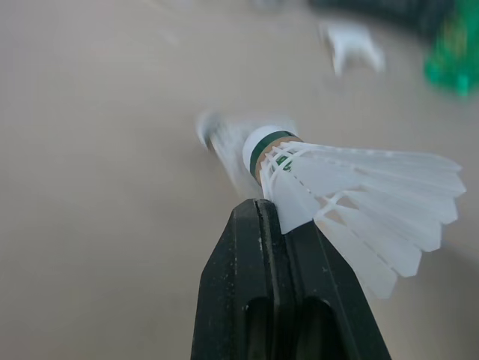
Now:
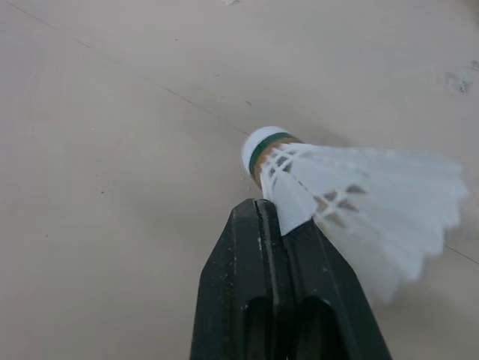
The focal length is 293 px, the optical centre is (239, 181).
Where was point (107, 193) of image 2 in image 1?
[106, 151]
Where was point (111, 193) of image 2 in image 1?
[109, 151]
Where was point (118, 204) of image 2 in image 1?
[114, 156]
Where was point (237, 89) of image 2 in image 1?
[185, 96]
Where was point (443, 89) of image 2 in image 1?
[313, 97]
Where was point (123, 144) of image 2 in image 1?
[113, 126]
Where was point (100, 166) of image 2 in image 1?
[100, 138]
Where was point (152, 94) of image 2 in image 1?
[129, 98]
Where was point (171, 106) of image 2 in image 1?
[143, 105]
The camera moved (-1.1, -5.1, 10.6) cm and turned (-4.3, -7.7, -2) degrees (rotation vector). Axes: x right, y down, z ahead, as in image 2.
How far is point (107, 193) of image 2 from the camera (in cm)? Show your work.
Match in image 1: (106, 151)
Lens distortion: small
With the camera's turn undone = (106, 151) rotated by (4.3, 7.7, 2) degrees = (151, 127)
Parallax in y = 127 − 193 = -66 px
Pixels from centre = 127 − 181 = -54 px
Depth = (focal length × move down − pixels from centre × move ahead) / parallax = (293 × (-5.1) − (-54) × 10.6) / (-66) = (-1494.3 − (-572.4)) / (-66) = -921.9 / (-66) = 14.0 cm
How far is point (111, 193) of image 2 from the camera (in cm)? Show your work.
Match in image 1: (109, 151)
Lens distortion: small
With the camera's turn undone = (109, 151) rotated by (4.3, 7.7, 2) degrees = (154, 127)
Parallax in y = 127 − 193 = -66 px
Pixels from centre = 127 − 181 = -54 px
Depth = (focal length × move down − pixels from centre × move ahead) / parallax = (293 × (-5.1) − (-54) × 10.6) / (-66) = (-1494.3 − (-572.4)) / (-66) = -921.9 / (-66) = 14.0 cm
